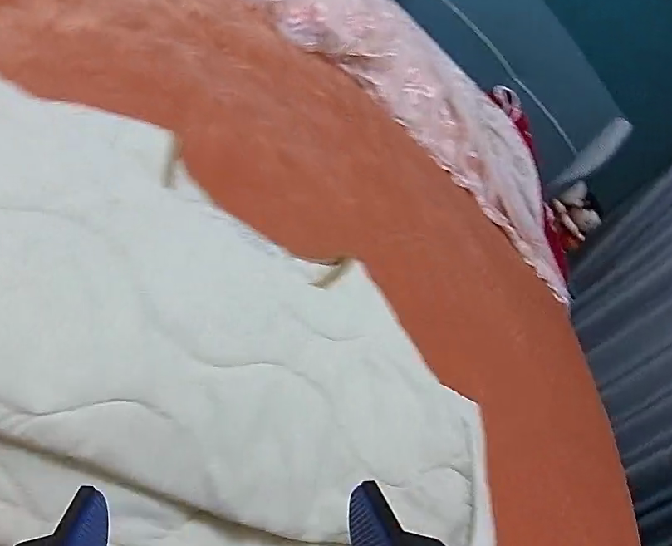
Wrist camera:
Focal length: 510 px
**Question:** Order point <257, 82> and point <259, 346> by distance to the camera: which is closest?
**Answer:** point <259, 346>

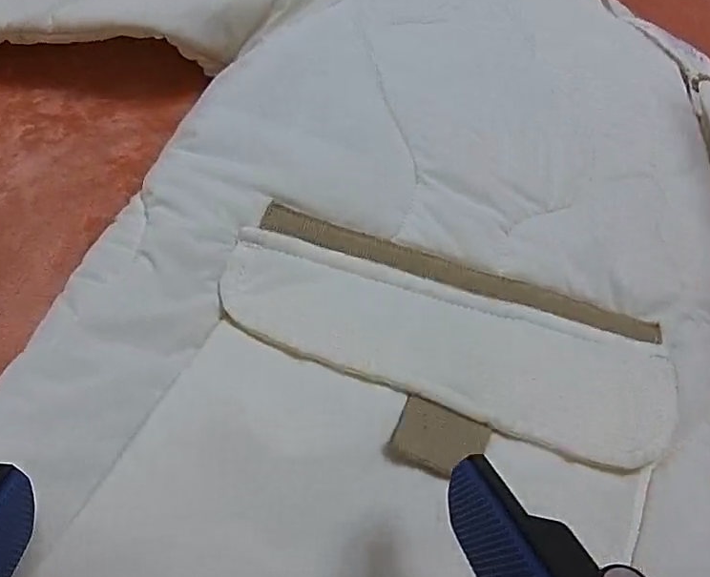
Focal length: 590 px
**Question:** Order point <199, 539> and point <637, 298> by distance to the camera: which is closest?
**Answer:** point <199, 539>

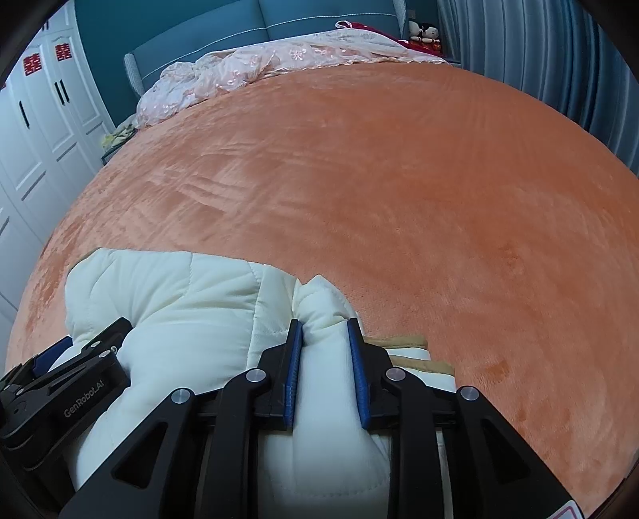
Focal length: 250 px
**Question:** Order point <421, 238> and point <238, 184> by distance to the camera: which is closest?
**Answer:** point <421, 238>

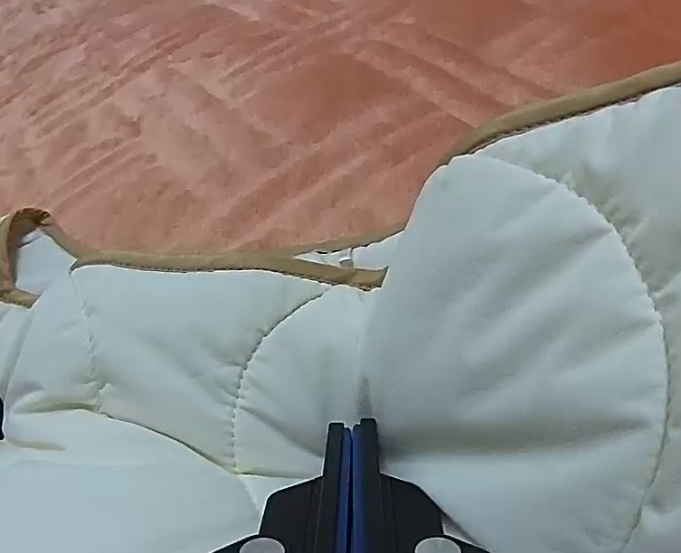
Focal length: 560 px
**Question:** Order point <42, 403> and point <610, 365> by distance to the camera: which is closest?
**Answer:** point <610, 365>

